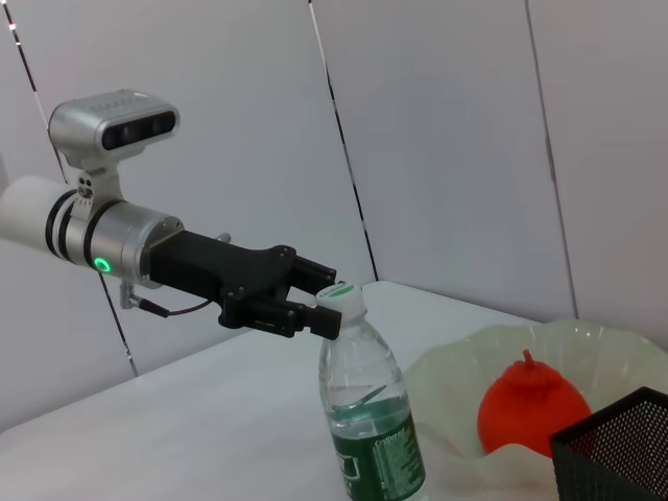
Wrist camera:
depth of pixel 388,350 ... 43.9 cm
depth of pixel 408,473 ... 43.1 cm
depth of pixel 334,62 ... 94.0 cm
